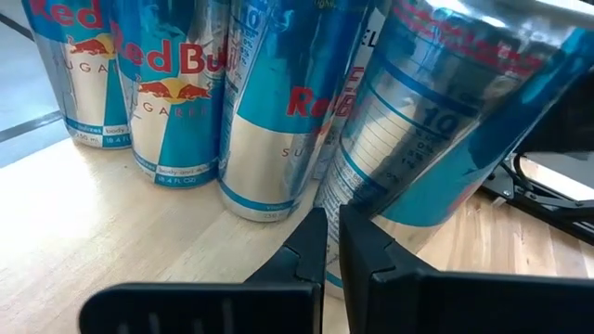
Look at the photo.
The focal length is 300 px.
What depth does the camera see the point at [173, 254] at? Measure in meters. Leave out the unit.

0.142

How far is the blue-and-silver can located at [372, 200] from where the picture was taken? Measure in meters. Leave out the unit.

0.104

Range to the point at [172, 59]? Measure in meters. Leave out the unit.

0.114

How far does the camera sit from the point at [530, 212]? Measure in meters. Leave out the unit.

0.468

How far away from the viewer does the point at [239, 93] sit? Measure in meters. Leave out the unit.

0.115

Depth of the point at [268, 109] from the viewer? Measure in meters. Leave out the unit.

0.113

